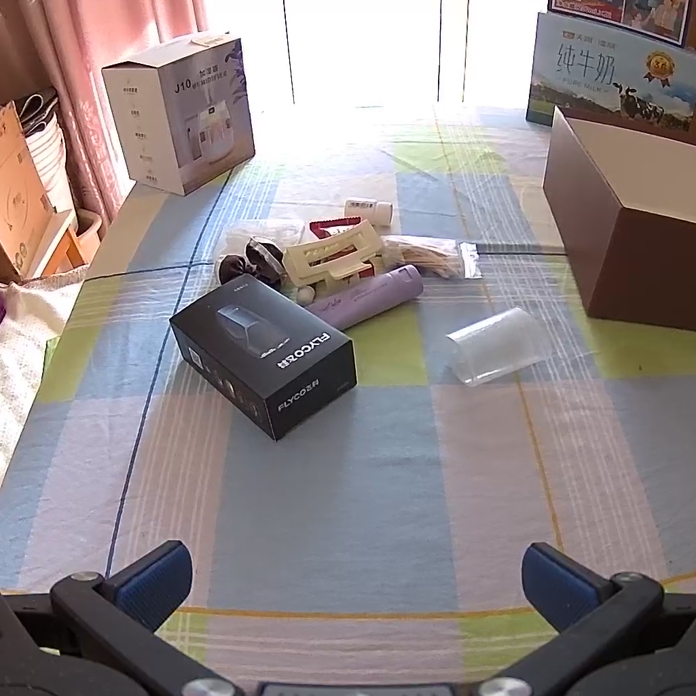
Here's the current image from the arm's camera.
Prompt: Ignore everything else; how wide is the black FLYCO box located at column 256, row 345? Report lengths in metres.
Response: 0.08 m.

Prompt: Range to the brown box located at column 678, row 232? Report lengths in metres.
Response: 0.32 m.

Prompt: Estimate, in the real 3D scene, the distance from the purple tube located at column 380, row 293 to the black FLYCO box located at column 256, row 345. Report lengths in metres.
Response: 0.12 m.

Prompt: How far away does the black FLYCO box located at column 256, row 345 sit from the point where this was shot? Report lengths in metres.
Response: 0.34 m.

